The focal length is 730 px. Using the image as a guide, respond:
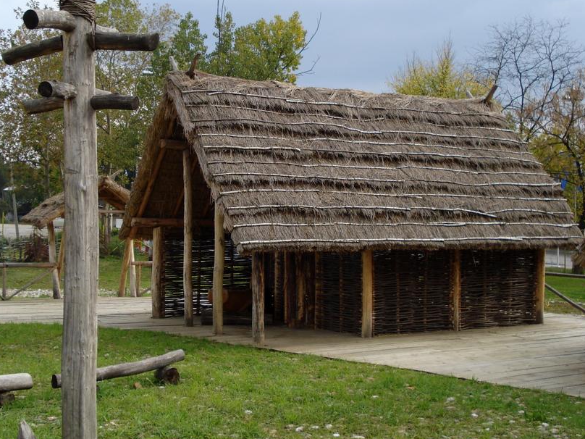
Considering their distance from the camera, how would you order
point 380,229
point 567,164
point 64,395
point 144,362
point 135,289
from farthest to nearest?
point 567,164
point 135,289
point 380,229
point 144,362
point 64,395

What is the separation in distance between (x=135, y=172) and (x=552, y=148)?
70.6ft

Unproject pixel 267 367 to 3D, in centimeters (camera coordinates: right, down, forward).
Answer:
(-31, 184, 909)

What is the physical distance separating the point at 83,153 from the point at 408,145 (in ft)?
29.1

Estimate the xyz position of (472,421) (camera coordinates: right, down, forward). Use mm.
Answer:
(1620, 1816, 6667)

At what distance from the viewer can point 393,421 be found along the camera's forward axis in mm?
6581

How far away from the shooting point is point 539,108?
26496 millimetres

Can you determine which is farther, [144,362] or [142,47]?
[144,362]

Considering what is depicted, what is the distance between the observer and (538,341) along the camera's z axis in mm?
11873

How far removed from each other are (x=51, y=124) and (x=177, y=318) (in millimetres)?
15673

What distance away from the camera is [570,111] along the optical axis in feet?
84.0

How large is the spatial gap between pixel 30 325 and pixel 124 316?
8.27 ft

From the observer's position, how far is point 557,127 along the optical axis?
26.2 m

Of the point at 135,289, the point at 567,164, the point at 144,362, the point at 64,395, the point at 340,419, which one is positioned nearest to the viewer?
the point at 64,395

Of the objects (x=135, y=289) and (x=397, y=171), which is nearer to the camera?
(x=397, y=171)

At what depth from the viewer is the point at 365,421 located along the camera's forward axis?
260 inches

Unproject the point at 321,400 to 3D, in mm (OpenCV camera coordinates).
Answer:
(283, 1801, 7296)

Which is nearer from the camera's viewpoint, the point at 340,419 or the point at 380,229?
the point at 340,419

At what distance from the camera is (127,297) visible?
2010 centimetres

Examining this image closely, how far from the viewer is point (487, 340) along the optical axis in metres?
11.9

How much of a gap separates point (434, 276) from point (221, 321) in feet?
12.4

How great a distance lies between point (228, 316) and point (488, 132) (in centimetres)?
637

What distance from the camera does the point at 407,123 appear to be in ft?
45.7
